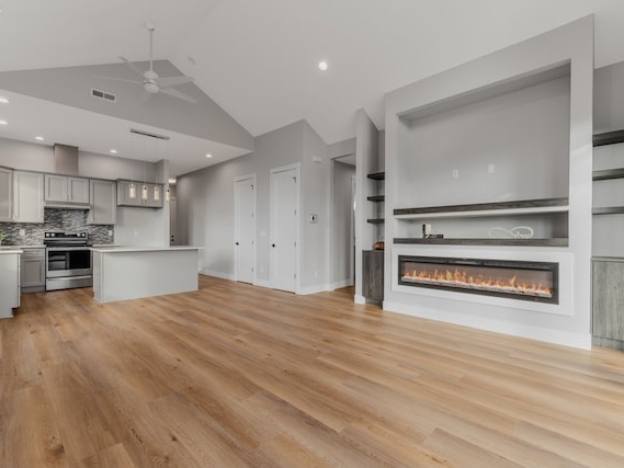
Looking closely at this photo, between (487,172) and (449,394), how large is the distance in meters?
3.24

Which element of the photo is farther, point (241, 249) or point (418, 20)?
point (241, 249)

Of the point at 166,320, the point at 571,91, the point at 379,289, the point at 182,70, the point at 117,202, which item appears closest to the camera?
the point at 571,91

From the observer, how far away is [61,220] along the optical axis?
247 inches

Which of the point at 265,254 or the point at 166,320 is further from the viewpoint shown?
the point at 265,254

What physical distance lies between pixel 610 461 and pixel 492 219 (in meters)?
3.11

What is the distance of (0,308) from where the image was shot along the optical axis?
150 inches

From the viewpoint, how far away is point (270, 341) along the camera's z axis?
10.2 ft

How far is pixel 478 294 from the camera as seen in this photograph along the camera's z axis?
12.0 feet

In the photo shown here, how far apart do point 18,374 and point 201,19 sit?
4.84 metres

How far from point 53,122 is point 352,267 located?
6.22 meters

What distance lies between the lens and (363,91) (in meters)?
4.73

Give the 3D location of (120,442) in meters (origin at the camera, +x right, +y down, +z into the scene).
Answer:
(-1.02, 1.10, 1.54)

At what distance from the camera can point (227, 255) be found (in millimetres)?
7441

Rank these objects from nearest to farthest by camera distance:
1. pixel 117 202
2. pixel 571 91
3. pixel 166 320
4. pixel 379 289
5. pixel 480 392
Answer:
pixel 480 392 → pixel 571 91 → pixel 166 320 → pixel 379 289 → pixel 117 202

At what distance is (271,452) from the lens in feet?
4.95

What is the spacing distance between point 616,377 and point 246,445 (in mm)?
2888

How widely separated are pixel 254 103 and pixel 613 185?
5415mm

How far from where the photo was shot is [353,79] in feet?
15.1

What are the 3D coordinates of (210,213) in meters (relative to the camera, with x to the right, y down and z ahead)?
(-2.78, -0.56, 8.00)

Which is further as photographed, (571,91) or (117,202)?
(117,202)

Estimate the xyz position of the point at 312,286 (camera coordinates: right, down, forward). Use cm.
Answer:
(-1, 102, 577)

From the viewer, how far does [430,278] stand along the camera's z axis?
4133 mm
